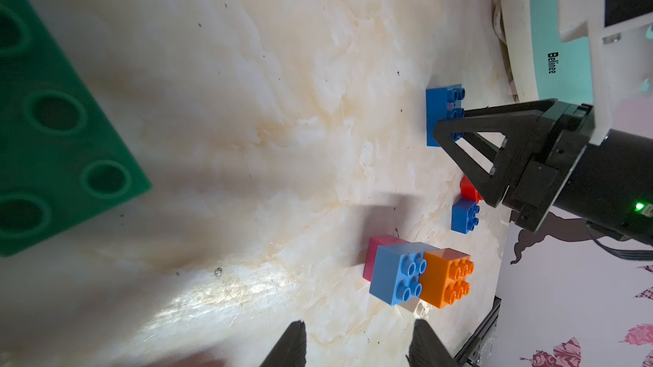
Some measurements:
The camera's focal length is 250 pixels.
Operator: Which sideways nudge to the green brick at x=70, y=169 is the risky one with the small blue brick at x=465, y=210 nearby, left or right from the camera's view?
Robot: Right.
Operator: After a horizontal flip (left swapped with right), which half of the image would the green brick at x=70, y=169 be in, right or left?
Robot: Right.
Operator: Gripper shoves the small blue brick at x=465, y=210 sideways, camera view: which way does it go, left or right?
Robot: Right.
